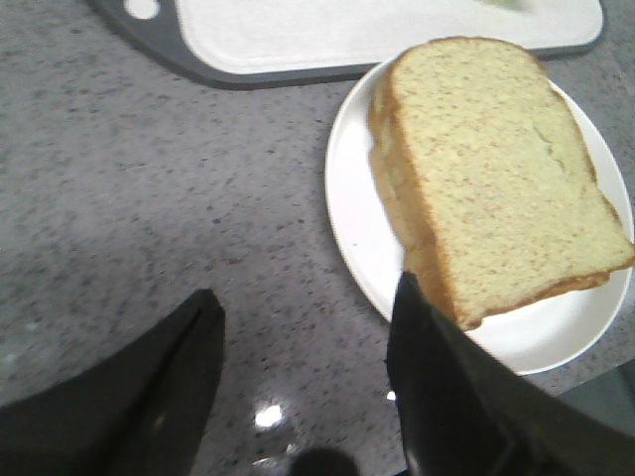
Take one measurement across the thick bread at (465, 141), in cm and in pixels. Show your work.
True size ≈ 13.9 cm
Edges: (420, 45), (539, 298)
Apparent size = √((539 − 420)² + (298 − 45)²) = 280 px
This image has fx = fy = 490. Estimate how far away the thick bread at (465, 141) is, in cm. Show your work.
Depth = focal length × true size / apparent size = 490 × 13.9 / 280 = 24.3 cm
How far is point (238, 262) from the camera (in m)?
0.230
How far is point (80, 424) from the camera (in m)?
0.064
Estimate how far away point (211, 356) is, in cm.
11.0
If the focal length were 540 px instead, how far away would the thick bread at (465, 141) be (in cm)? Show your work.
Depth = focal length × true size / apparent size = 540 × 13.9 / 280 = 26.8 cm
